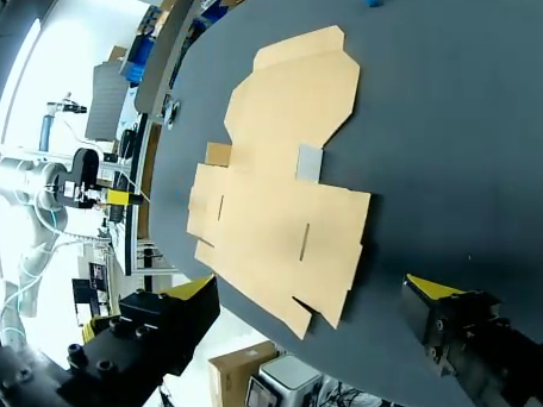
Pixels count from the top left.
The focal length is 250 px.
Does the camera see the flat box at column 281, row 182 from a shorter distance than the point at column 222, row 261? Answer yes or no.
yes
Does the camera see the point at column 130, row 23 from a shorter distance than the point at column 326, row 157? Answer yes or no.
no
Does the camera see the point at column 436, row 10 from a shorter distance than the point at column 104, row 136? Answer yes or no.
yes
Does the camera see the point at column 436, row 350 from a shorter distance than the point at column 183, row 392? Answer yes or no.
yes
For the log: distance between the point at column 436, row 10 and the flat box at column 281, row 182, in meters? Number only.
0.293
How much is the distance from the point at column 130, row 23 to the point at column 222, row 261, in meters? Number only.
3.663
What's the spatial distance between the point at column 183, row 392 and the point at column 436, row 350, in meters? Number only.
3.799
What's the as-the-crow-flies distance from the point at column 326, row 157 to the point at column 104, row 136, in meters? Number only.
3.048
